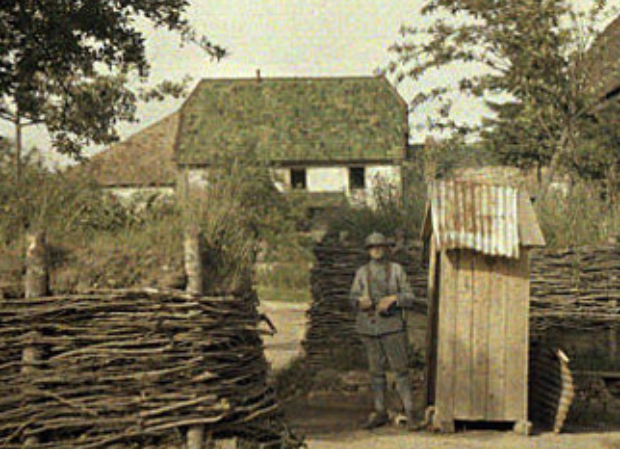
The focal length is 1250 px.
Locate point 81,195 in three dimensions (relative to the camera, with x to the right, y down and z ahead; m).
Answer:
(-1.70, -0.22, 9.51)

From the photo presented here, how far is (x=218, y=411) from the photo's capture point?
8334 mm

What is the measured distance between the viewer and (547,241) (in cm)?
1654

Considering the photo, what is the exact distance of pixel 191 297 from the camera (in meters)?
8.25

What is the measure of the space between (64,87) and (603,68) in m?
13.5

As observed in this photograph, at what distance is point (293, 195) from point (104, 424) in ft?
118

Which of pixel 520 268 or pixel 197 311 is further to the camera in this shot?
pixel 520 268

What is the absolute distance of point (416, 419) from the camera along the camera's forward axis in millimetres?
14545

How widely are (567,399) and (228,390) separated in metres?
6.63

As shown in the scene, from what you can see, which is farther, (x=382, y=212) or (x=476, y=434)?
(x=382, y=212)

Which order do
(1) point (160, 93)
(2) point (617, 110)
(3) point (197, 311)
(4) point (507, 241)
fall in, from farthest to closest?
1. (2) point (617, 110)
2. (1) point (160, 93)
3. (4) point (507, 241)
4. (3) point (197, 311)

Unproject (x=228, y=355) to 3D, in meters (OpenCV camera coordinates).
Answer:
(-0.54, 0.87, 8.46)

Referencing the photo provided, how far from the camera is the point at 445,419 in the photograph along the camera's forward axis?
13.9 metres

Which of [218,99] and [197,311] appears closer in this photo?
[197,311]

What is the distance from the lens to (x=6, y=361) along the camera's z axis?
8183 mm

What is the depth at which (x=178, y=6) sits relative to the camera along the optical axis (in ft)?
48.1

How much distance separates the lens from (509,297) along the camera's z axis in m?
13.9

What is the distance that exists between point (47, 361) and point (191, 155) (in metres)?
42.3

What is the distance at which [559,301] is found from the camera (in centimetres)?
1591

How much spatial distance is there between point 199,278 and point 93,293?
2.24ft

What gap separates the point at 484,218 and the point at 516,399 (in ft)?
6.75

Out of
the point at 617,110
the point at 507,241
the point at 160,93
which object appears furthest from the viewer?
the point at 617,110

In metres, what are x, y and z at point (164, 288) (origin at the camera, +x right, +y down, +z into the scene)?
(-0.94, 0.41, 8.30)
